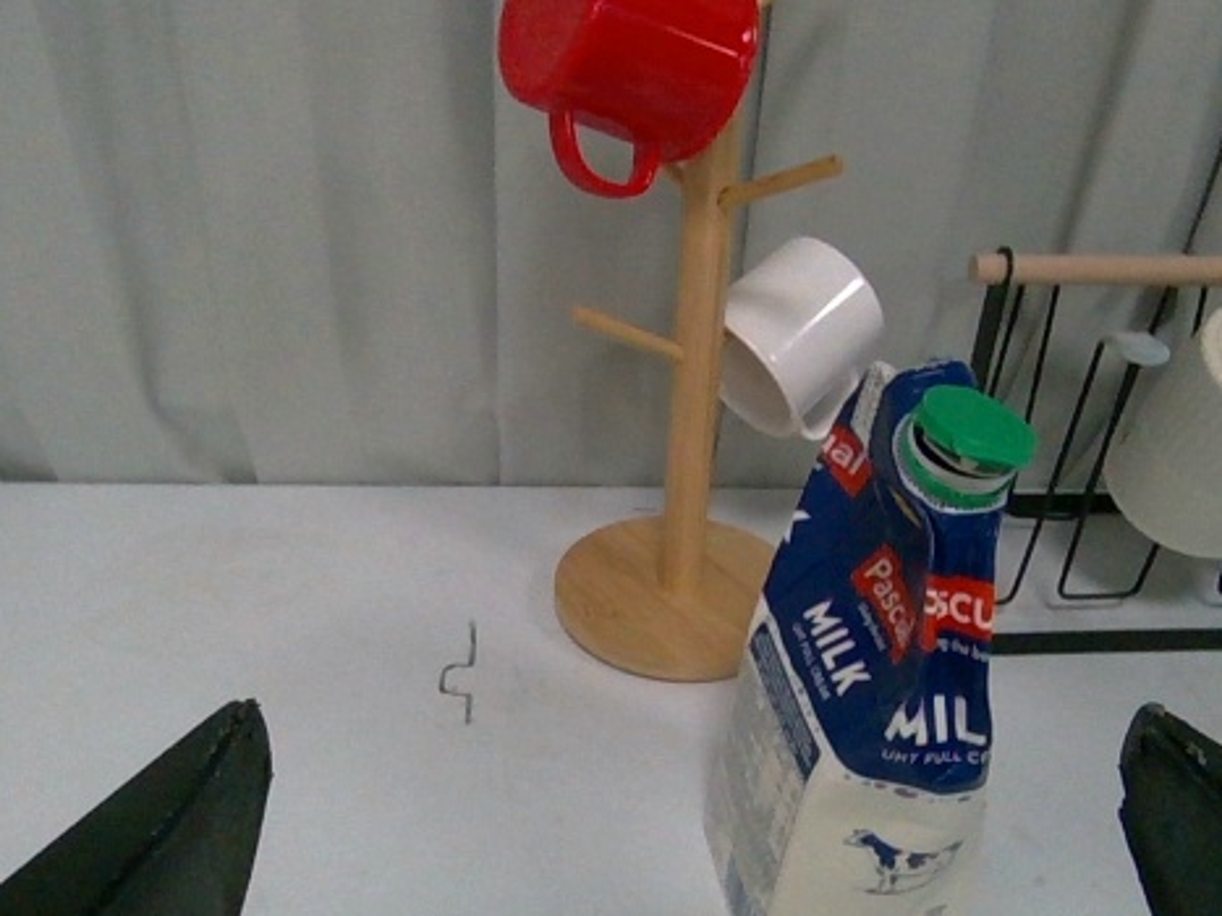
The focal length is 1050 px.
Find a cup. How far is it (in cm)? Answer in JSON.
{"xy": [629, 37], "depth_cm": 34.5}
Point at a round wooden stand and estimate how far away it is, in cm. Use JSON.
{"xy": [642, 626], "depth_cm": 50.8}
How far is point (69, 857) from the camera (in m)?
0.076
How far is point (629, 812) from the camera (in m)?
0.427
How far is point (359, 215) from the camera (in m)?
0.514
